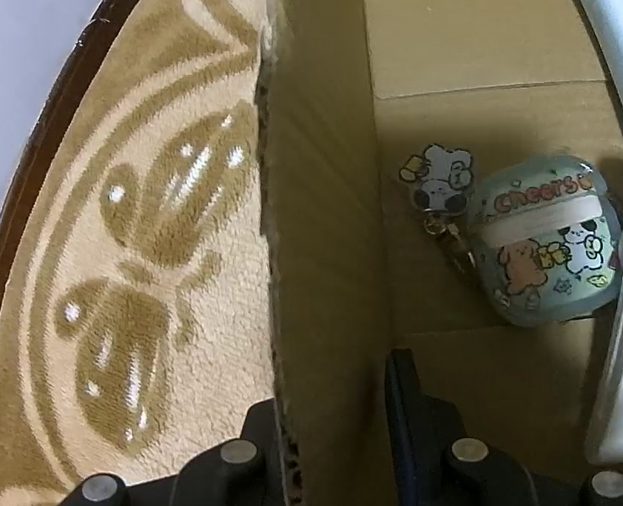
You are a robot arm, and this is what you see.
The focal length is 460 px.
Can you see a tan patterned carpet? Yes.
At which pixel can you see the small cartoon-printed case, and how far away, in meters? (543, 245), 0.134 m
